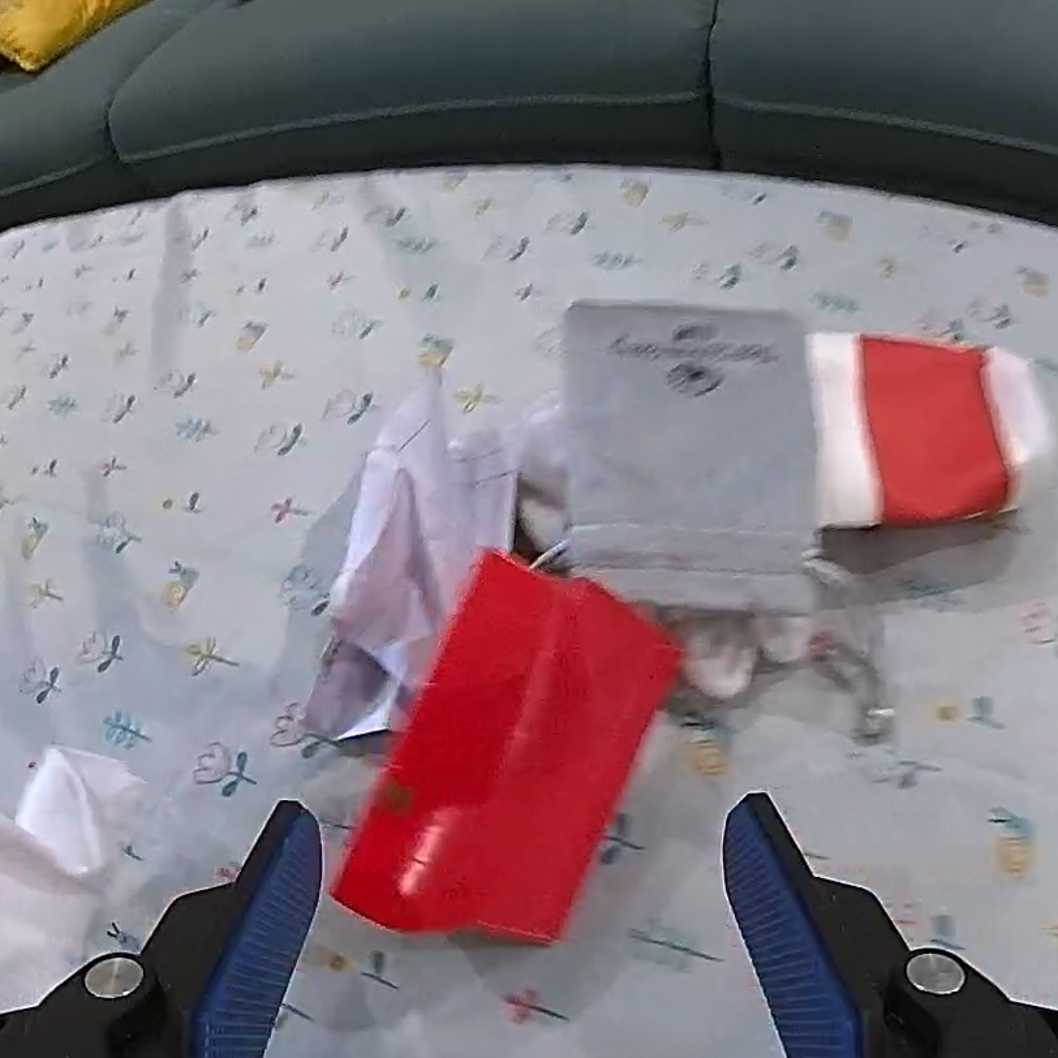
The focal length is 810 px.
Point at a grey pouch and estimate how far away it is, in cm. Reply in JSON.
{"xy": [687, 401], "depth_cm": 22.3}
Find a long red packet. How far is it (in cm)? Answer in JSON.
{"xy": [491, 801], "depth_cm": 17.3}
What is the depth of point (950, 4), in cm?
52.3
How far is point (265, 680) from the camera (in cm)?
25.9
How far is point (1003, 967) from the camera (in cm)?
18.0
